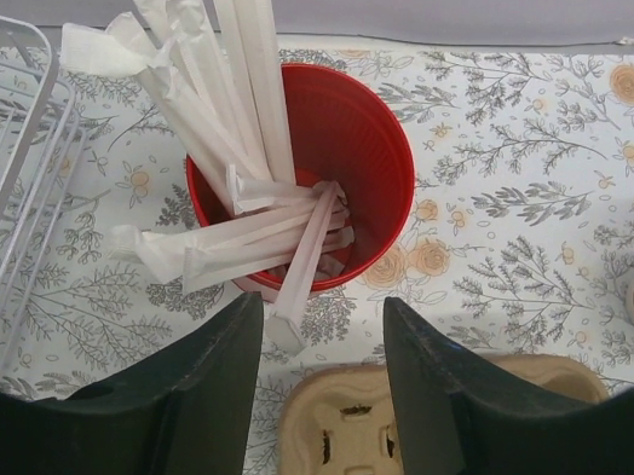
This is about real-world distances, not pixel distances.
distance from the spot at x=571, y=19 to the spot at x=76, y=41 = 41.8 cm
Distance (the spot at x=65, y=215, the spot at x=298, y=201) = 20.2 cm
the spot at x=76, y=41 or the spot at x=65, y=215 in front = The spot at x=76, y=41
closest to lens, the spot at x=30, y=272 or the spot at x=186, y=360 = The spot at x=186, y=360
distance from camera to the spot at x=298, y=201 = 24.5 cm
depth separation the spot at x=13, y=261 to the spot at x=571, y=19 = 8.0 cm
